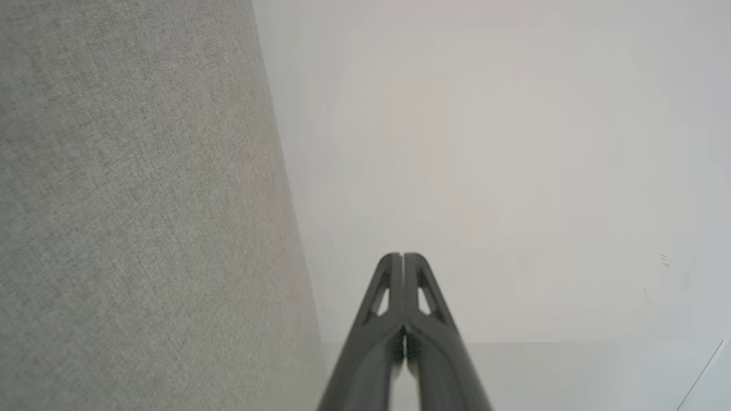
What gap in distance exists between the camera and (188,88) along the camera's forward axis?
0.792 feet

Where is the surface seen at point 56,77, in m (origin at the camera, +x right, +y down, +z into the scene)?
(-0.120, -0.050, 0.157)

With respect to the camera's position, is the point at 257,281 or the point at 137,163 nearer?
the point at 137,163

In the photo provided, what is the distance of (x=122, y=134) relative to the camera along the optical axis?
19.0 cm

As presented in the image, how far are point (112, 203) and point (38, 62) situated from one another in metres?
0.062

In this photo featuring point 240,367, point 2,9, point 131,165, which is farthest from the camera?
point 240,367

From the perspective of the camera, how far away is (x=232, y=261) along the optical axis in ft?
0.955

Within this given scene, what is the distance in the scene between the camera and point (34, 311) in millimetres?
148

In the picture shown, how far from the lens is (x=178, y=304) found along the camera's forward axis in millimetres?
227

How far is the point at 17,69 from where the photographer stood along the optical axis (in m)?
0.143

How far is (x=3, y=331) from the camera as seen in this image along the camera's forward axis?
138mm

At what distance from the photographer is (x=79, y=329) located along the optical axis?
0.542ft

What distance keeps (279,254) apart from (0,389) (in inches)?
10.19

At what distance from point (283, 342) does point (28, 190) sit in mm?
289

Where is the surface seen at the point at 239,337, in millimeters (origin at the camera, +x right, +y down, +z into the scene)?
(-94, 100, 301)

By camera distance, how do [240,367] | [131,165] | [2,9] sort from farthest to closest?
[240,367], [131,165], [2,9]

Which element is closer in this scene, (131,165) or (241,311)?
(131,165)

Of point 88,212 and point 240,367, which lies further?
point 240,367

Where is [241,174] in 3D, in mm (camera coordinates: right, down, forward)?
(-96, -24, 310)

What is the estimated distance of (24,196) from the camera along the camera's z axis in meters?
0.145

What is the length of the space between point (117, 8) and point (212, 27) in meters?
0.092

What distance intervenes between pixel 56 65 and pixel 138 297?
0.108 meters

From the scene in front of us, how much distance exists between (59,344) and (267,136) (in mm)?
247
